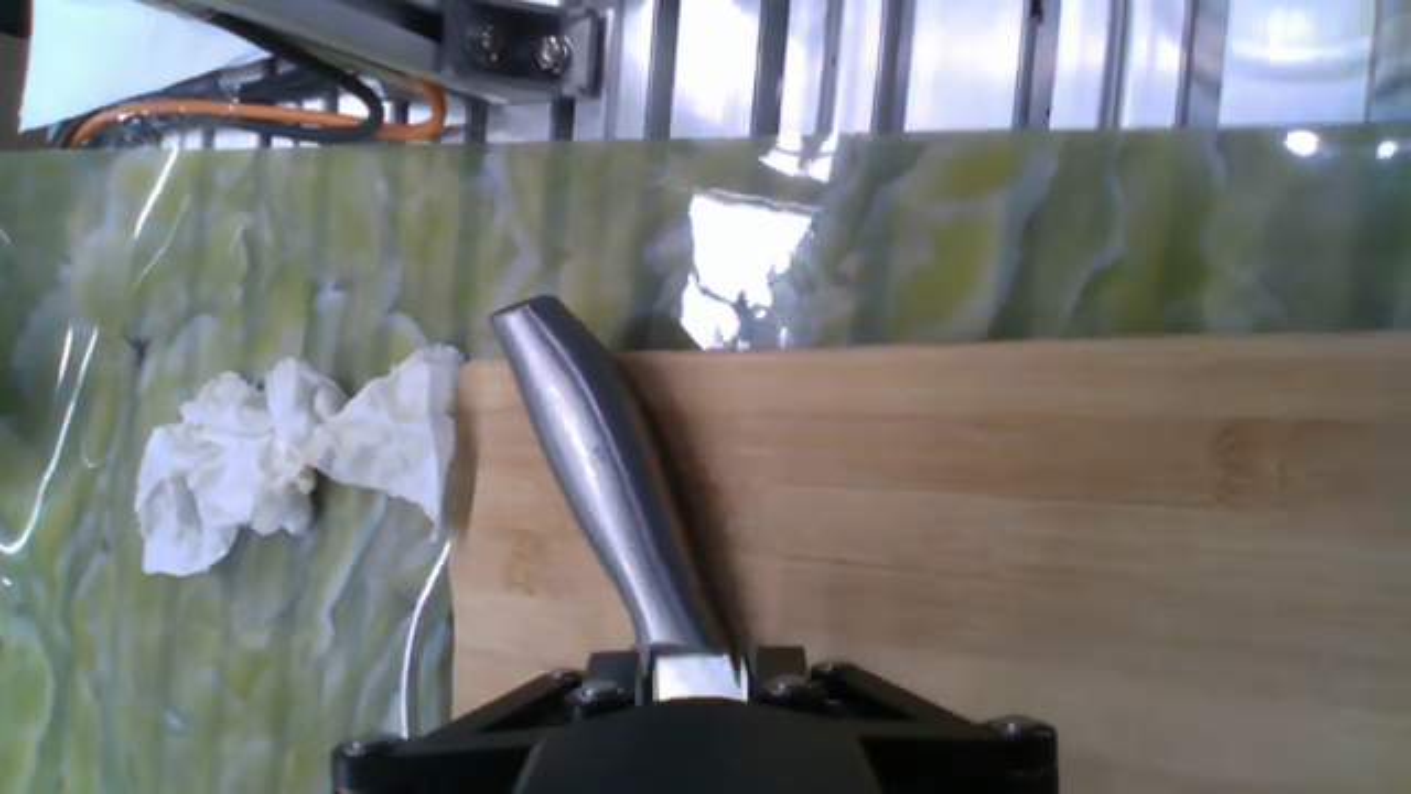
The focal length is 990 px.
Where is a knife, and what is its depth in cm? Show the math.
Pixel: (600, 486)
Edges: (569, 510), (661, 472)
Size in pixels = √((661 − 569)² + (510 − 472)²) = 100 px
Real size ≈ 2.9 cm
Distance = focal length × real size / size in pixels = 990 × 2.9 / 100 = 28.7 cm
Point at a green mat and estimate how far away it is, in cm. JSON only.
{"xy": [221, 265], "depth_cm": 43.4}
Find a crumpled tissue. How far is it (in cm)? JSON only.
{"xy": [276, 459], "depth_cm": 39.2}
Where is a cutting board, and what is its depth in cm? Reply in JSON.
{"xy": [993, 530], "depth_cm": 25.0}
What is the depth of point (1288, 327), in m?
0.23
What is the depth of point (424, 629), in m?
0.37
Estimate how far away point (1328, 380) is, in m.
0.21
